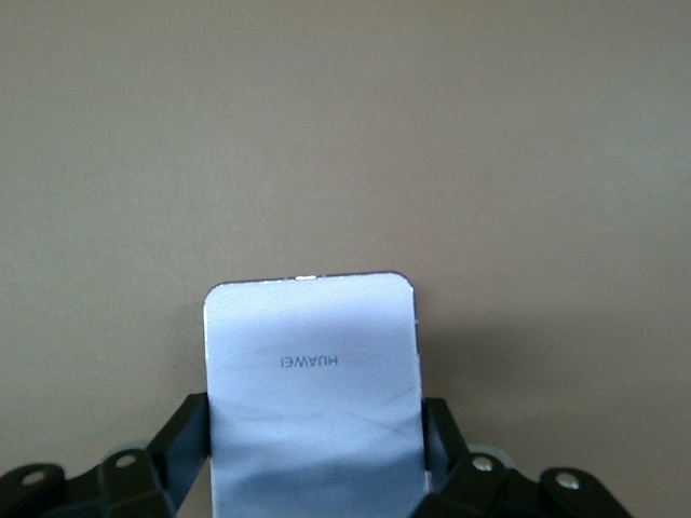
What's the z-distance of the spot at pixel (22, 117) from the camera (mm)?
186 mm.
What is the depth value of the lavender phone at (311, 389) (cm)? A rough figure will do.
14 cm.
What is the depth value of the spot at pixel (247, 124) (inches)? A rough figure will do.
7 in.
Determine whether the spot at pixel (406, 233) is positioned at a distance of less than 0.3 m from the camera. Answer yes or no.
Yes.
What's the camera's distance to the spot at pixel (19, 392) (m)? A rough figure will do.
0.18 m.
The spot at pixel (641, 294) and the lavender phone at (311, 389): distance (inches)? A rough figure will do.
6 in.
